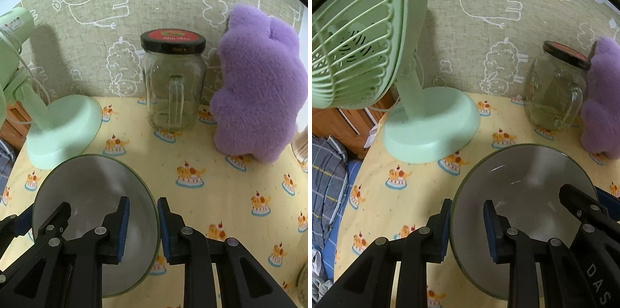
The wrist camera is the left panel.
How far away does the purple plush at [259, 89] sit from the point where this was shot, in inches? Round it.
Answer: Roughly 5 inches from the viewpoint.
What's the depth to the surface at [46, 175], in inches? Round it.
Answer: Estimated at 8 inches.
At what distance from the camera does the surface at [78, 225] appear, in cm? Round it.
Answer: Its depth is about 14 centimeters.
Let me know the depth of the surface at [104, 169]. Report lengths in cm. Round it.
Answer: I'd say 13 centimeters.
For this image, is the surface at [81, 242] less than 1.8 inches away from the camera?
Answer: No
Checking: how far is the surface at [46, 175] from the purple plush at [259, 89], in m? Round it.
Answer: Looks like 0.32 meters.
